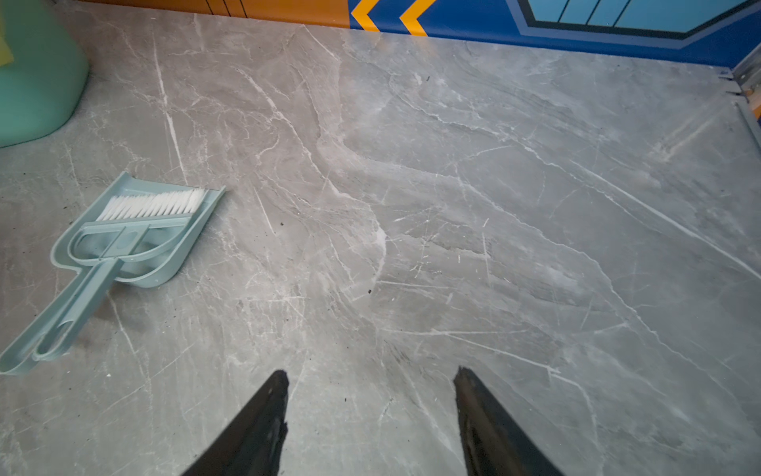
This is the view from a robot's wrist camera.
Q: How far left or right of the fingertips is the dustpan at (146, 273) in m?
A: The lateral shift required before the jaws line up with the dustpan at (146, 273) is 0.192 meters to the left.
Q: In gripper-forward terms, how far away is the dustpan at (146, 273) from the tips in m?
A: Projected onto the approach axis, the distance from the fingertips to the dustpan at (146, 273) comes to 0.131 meters.
